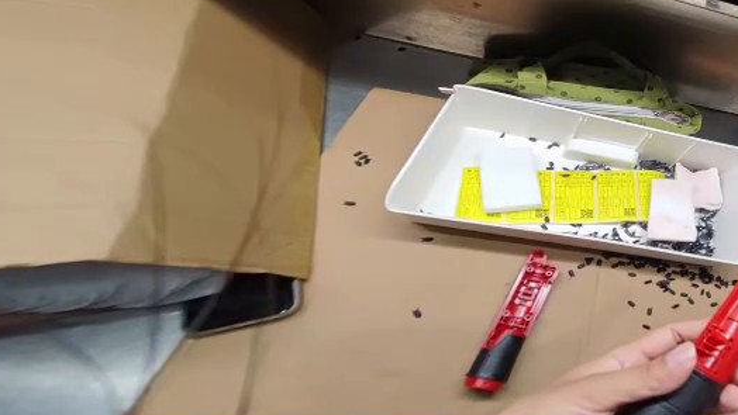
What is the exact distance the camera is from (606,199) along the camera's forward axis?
53.3cm

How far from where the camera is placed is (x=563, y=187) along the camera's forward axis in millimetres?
556

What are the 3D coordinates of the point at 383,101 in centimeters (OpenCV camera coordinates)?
(0.3, -17.0, 66.8)

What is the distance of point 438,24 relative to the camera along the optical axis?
64.9 centimetres

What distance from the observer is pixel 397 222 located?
1.929ft

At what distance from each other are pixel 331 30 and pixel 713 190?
573mm

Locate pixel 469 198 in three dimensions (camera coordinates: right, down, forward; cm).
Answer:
(8.9, -0.6, 56.9)

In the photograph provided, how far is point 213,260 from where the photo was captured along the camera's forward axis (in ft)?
1.695

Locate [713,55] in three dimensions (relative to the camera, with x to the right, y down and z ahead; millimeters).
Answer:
(402, -268, 505)

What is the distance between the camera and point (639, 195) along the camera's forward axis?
1.683 ft

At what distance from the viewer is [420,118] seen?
2.131ft

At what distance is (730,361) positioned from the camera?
19.6 centimetres

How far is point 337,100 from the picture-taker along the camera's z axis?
0.675 m
